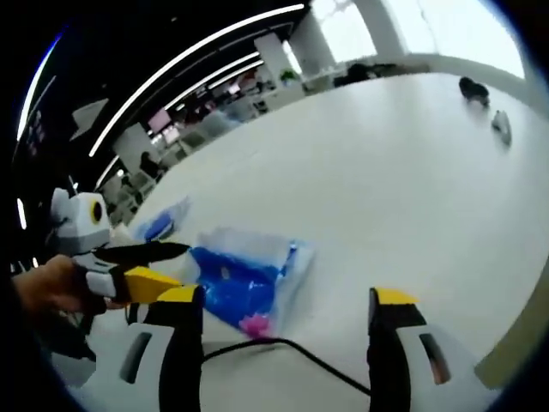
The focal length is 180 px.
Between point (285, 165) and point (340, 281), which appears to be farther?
point (285, 165)

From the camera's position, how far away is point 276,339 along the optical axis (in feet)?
0.426

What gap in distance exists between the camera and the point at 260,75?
14.728ft

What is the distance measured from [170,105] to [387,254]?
6043 mm

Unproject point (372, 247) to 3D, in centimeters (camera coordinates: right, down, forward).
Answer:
(8.8, 3.8, 16.1)

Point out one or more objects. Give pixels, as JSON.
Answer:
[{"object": "black cable", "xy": [280, 342]}]

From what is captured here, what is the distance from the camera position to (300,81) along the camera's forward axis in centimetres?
263.1

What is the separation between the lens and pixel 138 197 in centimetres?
269.4

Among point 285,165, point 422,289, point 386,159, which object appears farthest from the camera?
point 285,165

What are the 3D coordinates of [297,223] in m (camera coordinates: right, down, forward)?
(0.018, 0.018, 0.228)

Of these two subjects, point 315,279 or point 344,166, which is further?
point 344,166

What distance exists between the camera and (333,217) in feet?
0.693

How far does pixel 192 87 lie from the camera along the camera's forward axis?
4.047 meters

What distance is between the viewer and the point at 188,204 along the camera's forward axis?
0.431m

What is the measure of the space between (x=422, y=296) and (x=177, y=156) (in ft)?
13.199

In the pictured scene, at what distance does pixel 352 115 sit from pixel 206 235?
0.474 m

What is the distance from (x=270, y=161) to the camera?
0.399 m

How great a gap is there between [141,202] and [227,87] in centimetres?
423.1
